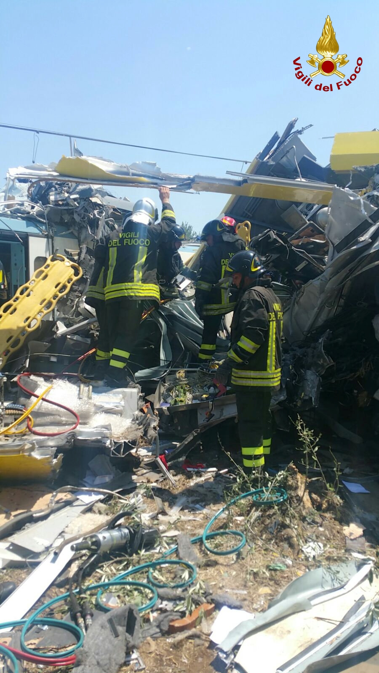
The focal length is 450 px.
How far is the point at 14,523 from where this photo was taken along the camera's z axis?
3008 mm

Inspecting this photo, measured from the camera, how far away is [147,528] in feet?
9.70

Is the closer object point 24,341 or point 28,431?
point 28,431

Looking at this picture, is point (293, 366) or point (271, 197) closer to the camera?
point (293, 366)

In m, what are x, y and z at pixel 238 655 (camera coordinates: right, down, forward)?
(0.23, 1.48, 2.07)

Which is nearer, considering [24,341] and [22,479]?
[22,479]

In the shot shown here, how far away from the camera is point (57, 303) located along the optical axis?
494cm

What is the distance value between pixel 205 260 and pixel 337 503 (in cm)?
317

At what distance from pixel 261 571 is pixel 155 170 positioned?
14.0 ft

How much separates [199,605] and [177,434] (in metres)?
2.15

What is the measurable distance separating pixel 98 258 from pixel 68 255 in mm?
2474

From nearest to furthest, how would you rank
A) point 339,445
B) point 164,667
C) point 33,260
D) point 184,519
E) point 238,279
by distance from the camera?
point 164,667 → point 184,519 → point 238,279 → point 339,445 → point 33,260

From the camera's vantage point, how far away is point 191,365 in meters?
5.50

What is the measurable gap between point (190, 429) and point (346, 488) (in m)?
1.53

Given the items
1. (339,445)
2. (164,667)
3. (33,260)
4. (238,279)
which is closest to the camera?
(164,667)

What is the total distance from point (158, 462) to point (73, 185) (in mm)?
5284

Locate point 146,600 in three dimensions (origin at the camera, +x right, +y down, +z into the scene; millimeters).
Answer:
(-233, 1425, 2412)

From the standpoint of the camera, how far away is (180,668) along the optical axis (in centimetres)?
201

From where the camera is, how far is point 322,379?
448 cm

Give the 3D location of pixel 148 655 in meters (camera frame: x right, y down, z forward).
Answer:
(-0.19, 1.48, 2.07)

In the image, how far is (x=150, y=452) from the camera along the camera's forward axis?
427cm

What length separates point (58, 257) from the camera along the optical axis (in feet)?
16.9

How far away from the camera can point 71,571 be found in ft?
8.71
